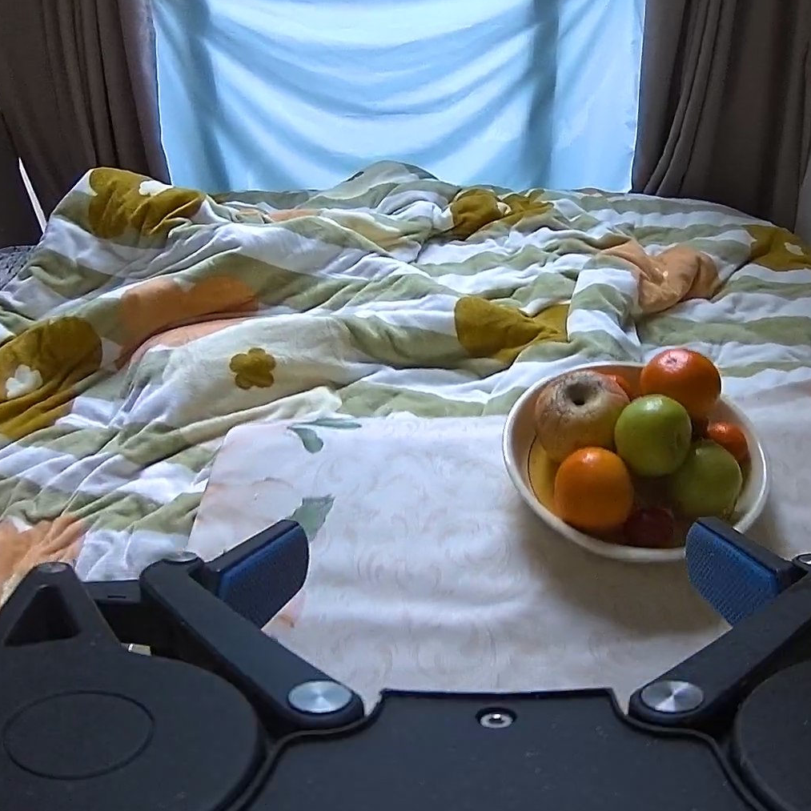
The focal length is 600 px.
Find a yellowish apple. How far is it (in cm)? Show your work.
Position in the image: (580, 413)
Opposite edges: (534, 427), (628, 398)
Size in the image = √((628 − 534)² + (427 − 398)²) = 98 px
Real size ≈ 6.8 cm
Depth = focal length × real size / size in the image = 600 × 6.8 / 98 = 41.6 cm
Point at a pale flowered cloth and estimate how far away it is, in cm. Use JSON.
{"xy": [416, 552], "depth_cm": 38.3}
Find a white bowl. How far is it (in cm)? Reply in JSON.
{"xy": [522, 463], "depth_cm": 42.3}
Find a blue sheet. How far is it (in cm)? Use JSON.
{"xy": [392, 79], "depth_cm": 137.5}
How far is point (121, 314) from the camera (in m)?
0.819
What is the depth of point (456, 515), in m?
0.408
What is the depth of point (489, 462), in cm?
45.0
